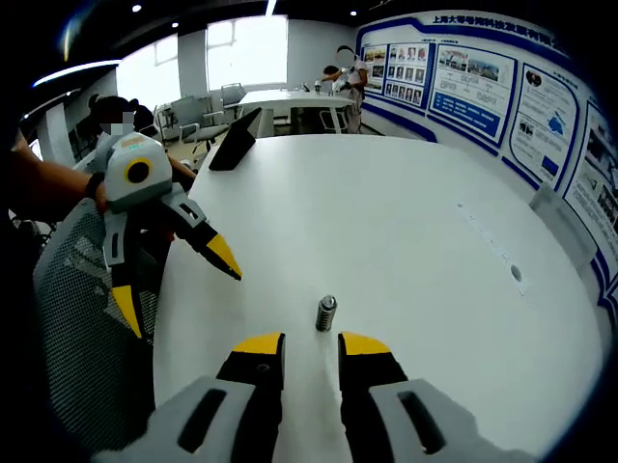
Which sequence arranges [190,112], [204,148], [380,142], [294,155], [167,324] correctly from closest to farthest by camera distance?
[167,324] < [294,155] < [380,142] < [190,112] < [204,148]

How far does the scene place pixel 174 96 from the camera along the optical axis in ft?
8.972

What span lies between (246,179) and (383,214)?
0.943 feet

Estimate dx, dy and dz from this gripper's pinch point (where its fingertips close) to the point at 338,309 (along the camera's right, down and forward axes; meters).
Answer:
(0.024, 0.017, 0.089)

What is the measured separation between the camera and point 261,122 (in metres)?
1.679

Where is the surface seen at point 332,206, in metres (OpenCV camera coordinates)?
(0.034, -0.053, 0.347)

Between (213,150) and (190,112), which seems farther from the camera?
(190,112)

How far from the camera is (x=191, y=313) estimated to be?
19.7 cm

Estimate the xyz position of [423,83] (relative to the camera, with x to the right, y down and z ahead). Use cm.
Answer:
(149.5, -209.1, 184.8)

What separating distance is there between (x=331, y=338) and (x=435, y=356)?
12.3 cm

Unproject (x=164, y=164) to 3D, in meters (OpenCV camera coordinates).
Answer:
(-0.144, -0.071, 0.150)

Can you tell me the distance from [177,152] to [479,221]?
147.10 inches

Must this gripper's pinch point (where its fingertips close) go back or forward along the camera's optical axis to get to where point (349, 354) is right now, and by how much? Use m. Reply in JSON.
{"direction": "back", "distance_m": 0.045}

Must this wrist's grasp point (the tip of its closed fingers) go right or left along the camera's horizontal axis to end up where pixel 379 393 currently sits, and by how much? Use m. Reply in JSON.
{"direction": "right", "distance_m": 0.019}

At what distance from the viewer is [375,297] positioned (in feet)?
0.739

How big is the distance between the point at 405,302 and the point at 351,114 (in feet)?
8.011

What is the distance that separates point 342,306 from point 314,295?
3.4 centimetres

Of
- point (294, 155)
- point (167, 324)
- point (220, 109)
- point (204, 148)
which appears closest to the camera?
point (167, 324)

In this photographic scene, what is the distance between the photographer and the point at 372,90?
9.765 feet

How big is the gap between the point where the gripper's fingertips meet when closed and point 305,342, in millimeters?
76

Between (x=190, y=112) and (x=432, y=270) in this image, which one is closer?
(x=432, y=270)

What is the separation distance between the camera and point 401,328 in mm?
196

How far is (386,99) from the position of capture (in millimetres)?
2724

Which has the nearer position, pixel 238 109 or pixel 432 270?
pixel 432 270

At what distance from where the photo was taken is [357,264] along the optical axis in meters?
0.260

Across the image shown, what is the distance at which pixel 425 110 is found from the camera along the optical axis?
204.8 cm

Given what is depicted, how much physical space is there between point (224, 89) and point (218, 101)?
298 mm
